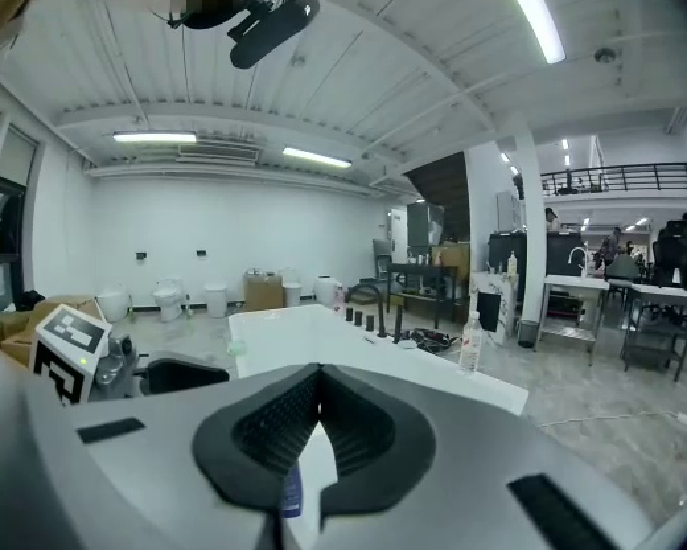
Input: Which is nearer to us in this shot, the spot at pixel x=490, y=201 or the spot at pixel x=449, y=228? Answer in a sentence.
Output: Of the spot at pixel x=490, y=201 and the spot at pixel x=449, y=228, the camera is closer to the spot at pixel x=490, y=201.
Input: So how far away from us is the spot at pixel x=449, y=160 in this picture? Answer in a sentence.
Output: From the viewpoint of this photo, the spot at pixel x=449, y=160 is 3.01m away.
Input: How far back from the lens is the spot at pixel x=358, y=278? Answer in a sentence.
Output: The camera depth at the spot at pixel x=358, y=278 is 4.89m.
Input: Which is nearest the camera out of the spot at pixel x=186, y=353 and the spot at pixel x=494, y=247? Answer in a sentence.
Output: Between the spot at pixel x=186, y=353 and the spot at pixel x=494, y=247, the one more in the foreground is the spot at pixel x=186, y=353.
